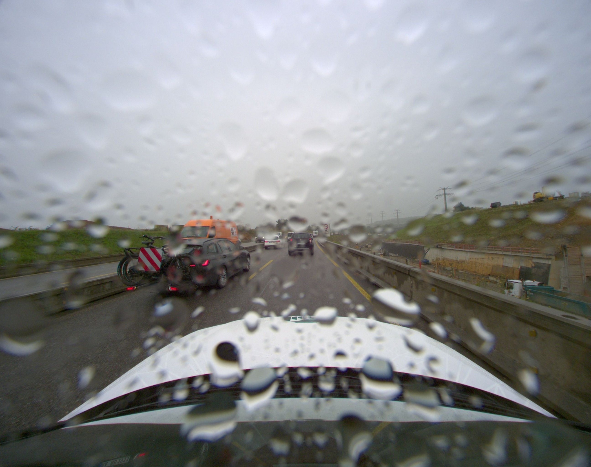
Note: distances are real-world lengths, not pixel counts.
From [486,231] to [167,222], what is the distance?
73.7 meters

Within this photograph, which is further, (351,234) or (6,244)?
(351,234)

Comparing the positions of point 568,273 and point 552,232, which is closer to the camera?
point 568,273

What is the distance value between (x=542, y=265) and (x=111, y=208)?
51648mm

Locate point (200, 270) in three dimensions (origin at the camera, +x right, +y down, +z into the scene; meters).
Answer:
(-2.30, 0.88, 5.09)

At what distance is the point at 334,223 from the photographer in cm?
3425

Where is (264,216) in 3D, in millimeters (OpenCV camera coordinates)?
(-3536, -1550, 22001)

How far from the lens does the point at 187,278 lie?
491cm

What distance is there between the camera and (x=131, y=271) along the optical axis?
454 centimetres

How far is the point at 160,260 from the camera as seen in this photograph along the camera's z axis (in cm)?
472

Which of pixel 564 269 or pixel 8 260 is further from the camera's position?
pixel 564 269

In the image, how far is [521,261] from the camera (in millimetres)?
38337

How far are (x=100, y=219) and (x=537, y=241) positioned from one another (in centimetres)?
5908

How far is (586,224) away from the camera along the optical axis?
36735mm

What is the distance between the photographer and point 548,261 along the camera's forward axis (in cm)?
3373

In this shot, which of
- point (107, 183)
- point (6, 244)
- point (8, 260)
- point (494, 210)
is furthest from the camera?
point (494, 210)

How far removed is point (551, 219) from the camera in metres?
43.7

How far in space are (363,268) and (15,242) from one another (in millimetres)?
24552

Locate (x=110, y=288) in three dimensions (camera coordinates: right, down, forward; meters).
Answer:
(-3.67, 1.06, 4.28)

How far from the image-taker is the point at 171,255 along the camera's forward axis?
4780mm

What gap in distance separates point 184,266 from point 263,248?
17525 mm

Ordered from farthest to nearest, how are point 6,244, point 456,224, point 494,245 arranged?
point 456,224
point 494,245
point 6,244

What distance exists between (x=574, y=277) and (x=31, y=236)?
64.7 metres
